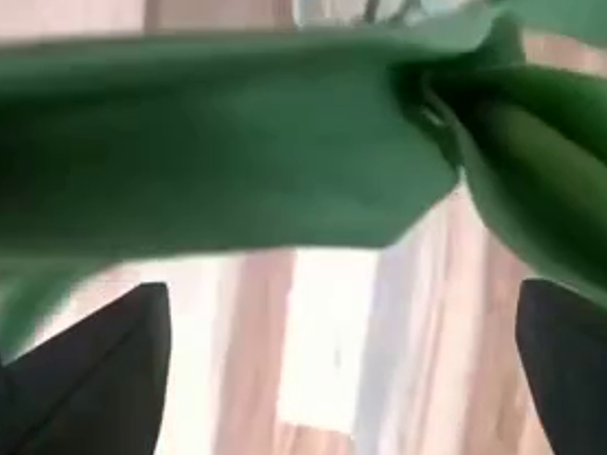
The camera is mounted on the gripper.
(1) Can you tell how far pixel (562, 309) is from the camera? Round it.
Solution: About 9 cm from the camera.
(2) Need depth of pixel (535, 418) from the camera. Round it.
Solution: The camera is 37 cm from pixel (535, 418).
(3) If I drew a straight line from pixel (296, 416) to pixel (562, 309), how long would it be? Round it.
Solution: Around 33 cm.
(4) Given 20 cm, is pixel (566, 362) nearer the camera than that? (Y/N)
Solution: Y.
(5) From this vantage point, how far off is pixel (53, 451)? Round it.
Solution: 7 cm from the camera.
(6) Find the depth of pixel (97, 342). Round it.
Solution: 8 cm, roughly.
